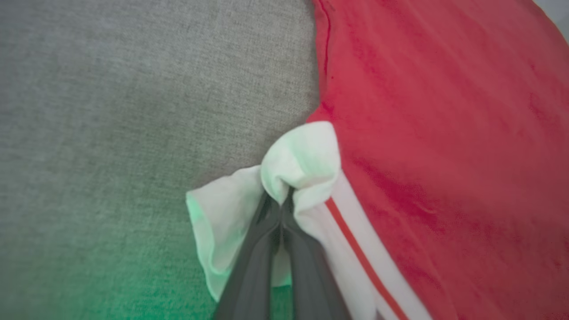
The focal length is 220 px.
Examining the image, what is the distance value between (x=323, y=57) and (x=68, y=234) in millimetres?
127

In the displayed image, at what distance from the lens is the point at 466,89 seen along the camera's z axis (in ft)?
0.431

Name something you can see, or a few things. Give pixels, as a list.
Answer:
- bunched white sleeve (306, 155)

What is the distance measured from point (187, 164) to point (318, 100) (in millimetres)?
65

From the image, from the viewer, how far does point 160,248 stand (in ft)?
0.257

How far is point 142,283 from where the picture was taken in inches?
2.95

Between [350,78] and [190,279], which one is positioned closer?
[190,279]

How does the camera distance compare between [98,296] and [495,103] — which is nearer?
[98,296]

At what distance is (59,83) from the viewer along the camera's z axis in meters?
0.082

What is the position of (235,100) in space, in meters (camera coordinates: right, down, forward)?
(-0.021, -0.023, 0.095)

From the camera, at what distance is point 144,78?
3.49 inches

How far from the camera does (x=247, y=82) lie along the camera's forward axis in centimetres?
9.8

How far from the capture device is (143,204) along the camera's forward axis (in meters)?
0.080

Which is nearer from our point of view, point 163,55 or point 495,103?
point 163,55

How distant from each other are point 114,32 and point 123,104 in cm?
3.4

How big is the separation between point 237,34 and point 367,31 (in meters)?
0.070

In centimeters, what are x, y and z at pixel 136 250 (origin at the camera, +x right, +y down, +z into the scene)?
(-5.3, 3.5, 7.7)

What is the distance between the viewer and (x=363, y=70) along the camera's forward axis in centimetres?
11.3
